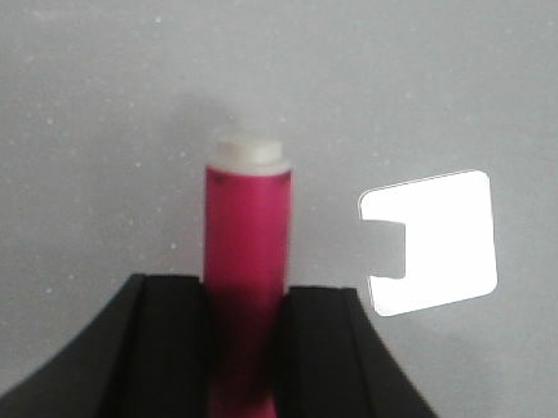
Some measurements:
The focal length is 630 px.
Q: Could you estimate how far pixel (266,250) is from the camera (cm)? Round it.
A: 11 cm
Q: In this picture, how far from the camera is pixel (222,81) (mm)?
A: 146 mm
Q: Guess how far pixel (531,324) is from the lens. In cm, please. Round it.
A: 17 cm
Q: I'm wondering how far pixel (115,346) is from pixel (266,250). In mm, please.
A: 29 mm
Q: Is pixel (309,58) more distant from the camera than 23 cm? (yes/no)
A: no
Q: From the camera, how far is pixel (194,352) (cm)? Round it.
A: 10 cm
